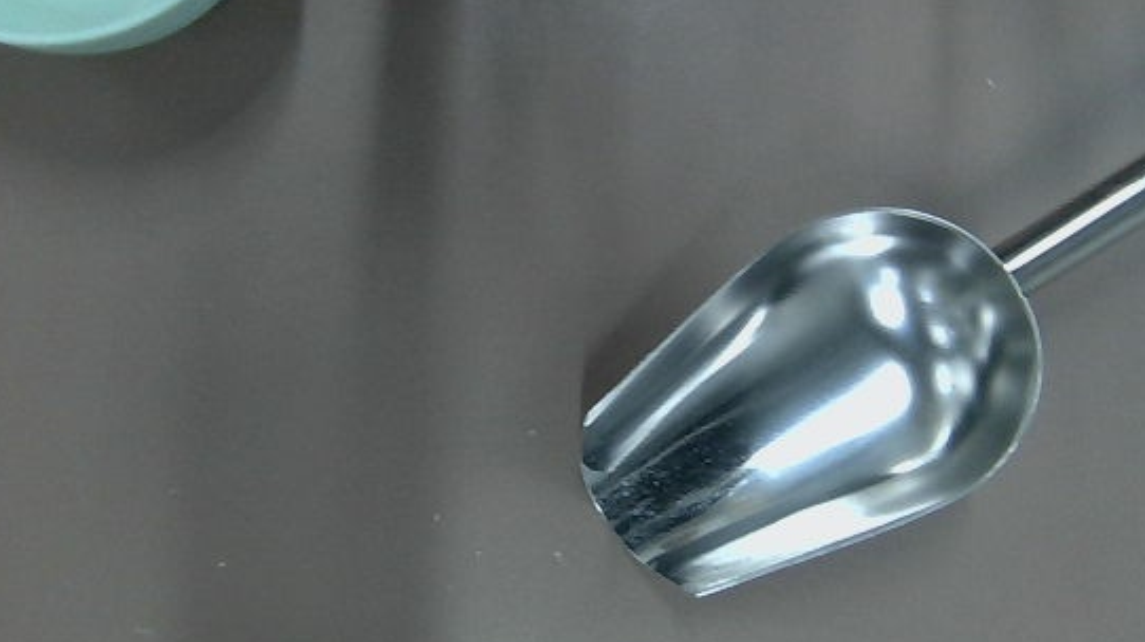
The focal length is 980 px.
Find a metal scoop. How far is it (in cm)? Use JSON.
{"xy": [852, 385], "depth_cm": 32.0}
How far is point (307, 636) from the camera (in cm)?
33.3
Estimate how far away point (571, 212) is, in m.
0.341
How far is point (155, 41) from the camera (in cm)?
34.2
